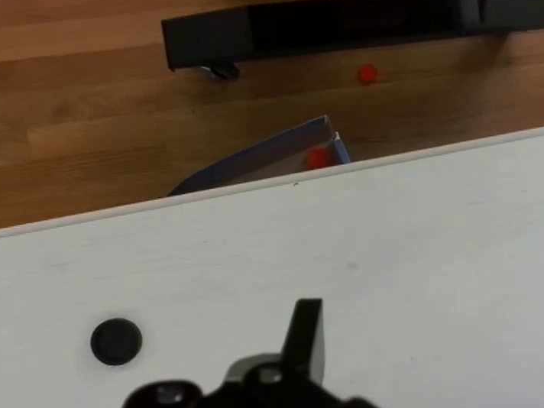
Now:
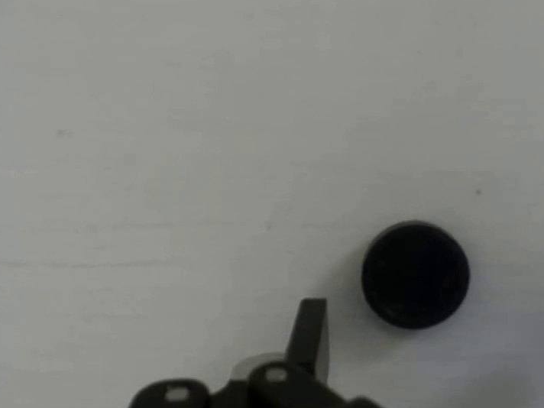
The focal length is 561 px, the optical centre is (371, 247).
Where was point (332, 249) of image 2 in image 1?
out of view
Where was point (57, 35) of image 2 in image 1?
[172, 367]
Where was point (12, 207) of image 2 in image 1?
out of view
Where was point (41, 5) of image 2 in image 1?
[165, 358]
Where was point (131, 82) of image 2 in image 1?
[203, 377]
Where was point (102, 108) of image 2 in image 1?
hidden
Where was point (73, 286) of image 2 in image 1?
out of view
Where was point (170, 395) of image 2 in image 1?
on the gripper
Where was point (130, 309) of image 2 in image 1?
out of view
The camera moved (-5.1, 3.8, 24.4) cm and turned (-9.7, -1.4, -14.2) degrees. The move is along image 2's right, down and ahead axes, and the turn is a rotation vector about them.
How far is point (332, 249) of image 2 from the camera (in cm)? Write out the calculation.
Same point in image 1: out of view, so can't triangulate
Estimated depth: about 16.6 cm
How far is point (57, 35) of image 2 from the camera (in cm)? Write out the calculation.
Same point in image 1: (172, 367)
Lens distortion: small
With the camera's turn undone = (172, 367) rotated by (9.7, 1.4, 14.2) degrees = (179, 221)
Parallax in y = 221 - 35 = 186 px
Pixels from centre = 221 - 247 = -26 px
Depth = (focal length * move down - pixels from centre * move ahead) / parallax = (561 * 3.8 - (-26) * 24.4) / 186 = (2131.8 - (-634.4)) / 186 = 2766.2 / 186 = 14.9 cm
